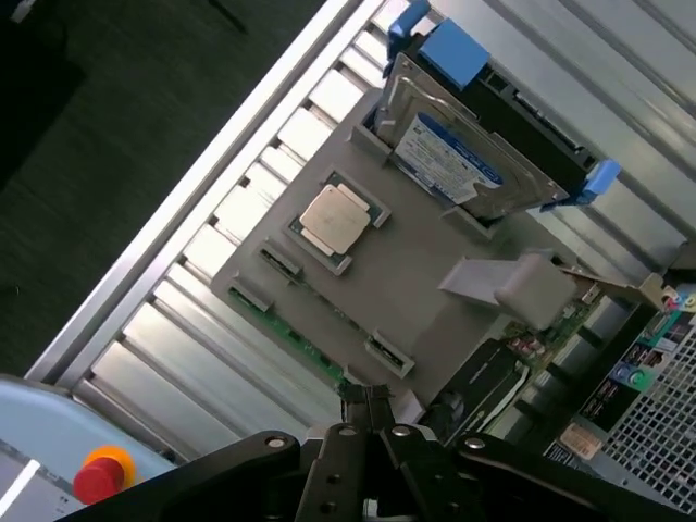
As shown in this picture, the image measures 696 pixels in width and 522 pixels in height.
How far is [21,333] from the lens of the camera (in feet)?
3.809

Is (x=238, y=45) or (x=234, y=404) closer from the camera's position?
(x=234, y=404)

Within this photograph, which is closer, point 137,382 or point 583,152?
point 583,152

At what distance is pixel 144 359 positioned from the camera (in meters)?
0.342

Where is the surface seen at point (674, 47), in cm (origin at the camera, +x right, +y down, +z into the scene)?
(27.0, -18.0, 34.9)

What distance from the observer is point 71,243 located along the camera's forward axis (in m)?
1.163

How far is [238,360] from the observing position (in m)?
0.343

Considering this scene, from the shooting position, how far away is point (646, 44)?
348 millimetres

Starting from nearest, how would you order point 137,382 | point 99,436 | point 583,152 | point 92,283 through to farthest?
point 583,152 → point 99,436 → point 137,382 → point 92,283

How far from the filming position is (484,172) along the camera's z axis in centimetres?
23.0

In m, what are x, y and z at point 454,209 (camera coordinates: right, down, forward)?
(0.078, -0.041, 0.311)

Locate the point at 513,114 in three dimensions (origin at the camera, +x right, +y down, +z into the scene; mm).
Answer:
(75, -68, 191)

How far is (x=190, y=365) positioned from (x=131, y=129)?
105.2 cm

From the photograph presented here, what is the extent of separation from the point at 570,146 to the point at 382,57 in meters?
0.203

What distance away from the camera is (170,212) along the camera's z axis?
1.112 ft

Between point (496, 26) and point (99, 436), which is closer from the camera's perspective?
point (99, 436)

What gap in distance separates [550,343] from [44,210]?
1326 mm

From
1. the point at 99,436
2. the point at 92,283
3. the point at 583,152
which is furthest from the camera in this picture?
the point at 92,283

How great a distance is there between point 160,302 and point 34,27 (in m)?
1.271

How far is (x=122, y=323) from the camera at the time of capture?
0.339 metres

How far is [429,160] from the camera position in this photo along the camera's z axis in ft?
0.892

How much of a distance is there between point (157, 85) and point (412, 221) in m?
1.111

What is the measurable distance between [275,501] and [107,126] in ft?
4.338
